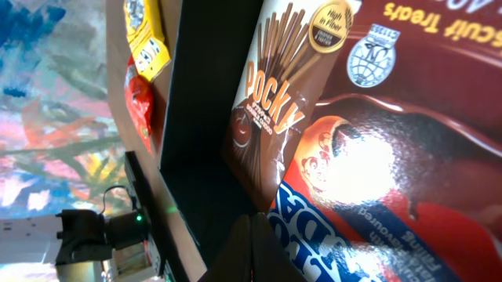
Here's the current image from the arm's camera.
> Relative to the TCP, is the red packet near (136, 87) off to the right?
Nope.
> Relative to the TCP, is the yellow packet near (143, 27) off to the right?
Nope.
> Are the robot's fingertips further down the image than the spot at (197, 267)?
Nope.
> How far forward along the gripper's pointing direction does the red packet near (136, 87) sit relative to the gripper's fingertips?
36.9cm.
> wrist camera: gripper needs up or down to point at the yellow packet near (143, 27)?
Up.
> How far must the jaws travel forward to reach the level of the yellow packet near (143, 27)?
35.3cm.
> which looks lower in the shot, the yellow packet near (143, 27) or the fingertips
The fingertips.
